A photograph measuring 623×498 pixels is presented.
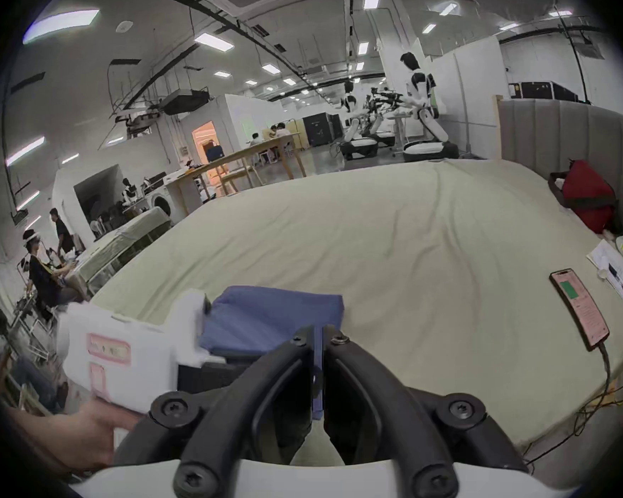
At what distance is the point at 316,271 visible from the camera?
1.222ft

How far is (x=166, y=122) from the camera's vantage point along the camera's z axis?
16.961 feet

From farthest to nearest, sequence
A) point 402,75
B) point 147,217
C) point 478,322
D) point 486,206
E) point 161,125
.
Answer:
point 161,125 > point 402,75 > point 147,217 > point 486,206 > point 478,322

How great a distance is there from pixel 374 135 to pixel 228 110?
5.00 metres

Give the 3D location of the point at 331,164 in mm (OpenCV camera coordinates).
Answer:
(399, -1670, 3761)

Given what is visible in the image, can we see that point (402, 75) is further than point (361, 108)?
Yes

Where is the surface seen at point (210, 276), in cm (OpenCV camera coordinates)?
(-24.8, 6.8, 45.4)

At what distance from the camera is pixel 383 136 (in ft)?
12.73

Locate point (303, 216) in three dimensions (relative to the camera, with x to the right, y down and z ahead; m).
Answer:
(-0.024, -0.100, 0.615)

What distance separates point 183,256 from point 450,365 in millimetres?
765

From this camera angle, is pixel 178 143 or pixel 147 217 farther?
pixel 178 143

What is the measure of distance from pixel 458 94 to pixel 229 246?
3.65 m

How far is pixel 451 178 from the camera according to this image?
0.62 meters

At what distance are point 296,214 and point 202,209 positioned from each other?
903mm

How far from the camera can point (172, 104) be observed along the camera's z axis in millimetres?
4287

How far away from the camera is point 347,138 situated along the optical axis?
341.3 centimetres

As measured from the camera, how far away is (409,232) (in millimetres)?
401

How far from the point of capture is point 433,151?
1.86 metres

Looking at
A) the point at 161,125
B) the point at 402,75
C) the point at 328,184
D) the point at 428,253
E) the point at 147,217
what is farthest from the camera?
the point at 161,125

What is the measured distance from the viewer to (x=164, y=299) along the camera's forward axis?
0.41m

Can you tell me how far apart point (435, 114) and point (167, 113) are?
25.014 ft

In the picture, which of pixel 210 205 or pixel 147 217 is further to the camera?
pixel 147 217

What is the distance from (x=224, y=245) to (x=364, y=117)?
150.50 inches
